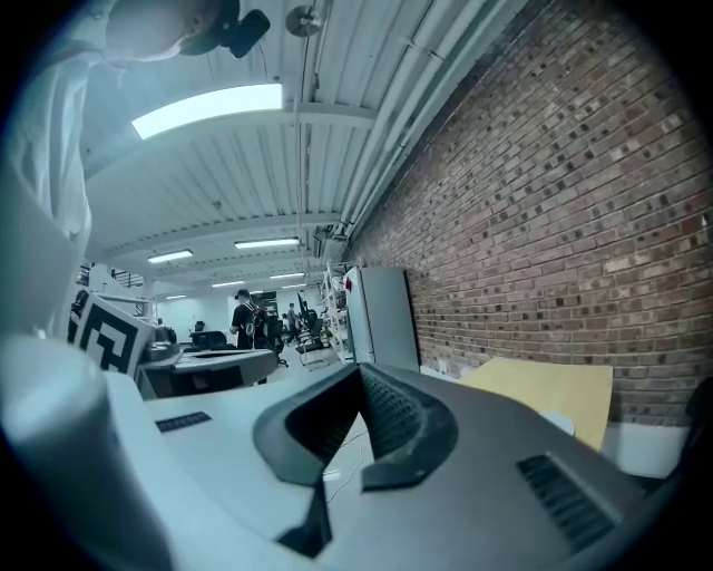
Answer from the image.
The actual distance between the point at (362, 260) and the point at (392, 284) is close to 1.53m.
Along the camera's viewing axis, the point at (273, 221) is 2.74m out.
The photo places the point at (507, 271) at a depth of 0.80m.
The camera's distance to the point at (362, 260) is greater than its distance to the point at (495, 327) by 2.29m.
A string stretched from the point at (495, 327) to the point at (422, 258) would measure 0.88m.
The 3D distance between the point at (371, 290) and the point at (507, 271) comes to 1.15m.
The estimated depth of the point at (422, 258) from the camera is 1.56m.
